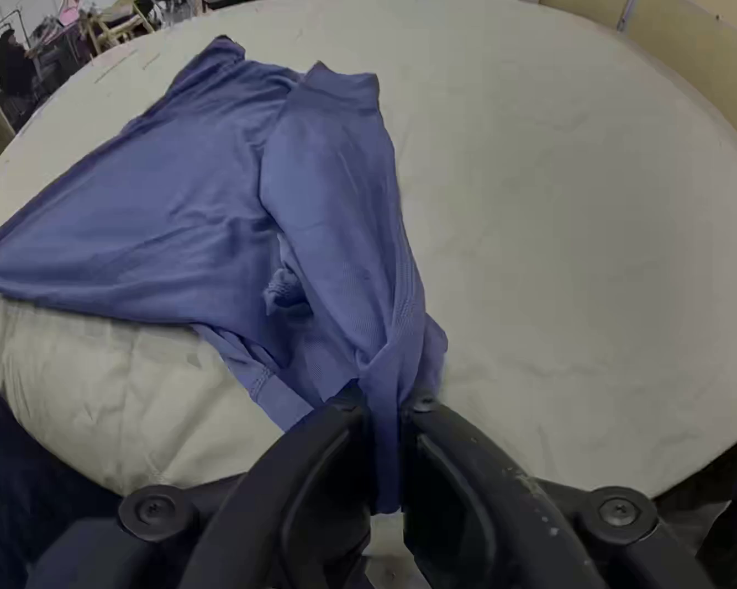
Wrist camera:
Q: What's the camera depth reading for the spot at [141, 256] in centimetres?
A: 18.5
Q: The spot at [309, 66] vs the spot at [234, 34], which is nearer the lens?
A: spot at [309, 66]
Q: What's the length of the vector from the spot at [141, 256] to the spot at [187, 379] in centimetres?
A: 9.2
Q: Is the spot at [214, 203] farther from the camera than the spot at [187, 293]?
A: Yes.
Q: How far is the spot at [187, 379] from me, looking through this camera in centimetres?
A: 17.1
